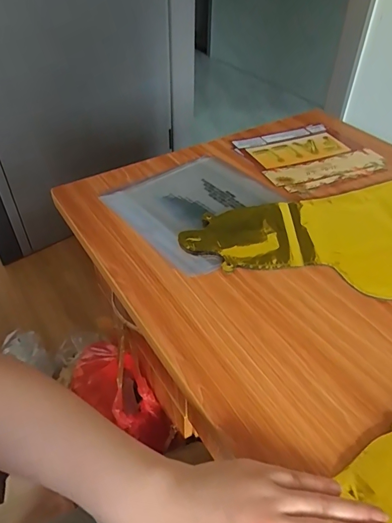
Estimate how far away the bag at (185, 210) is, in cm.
54.3
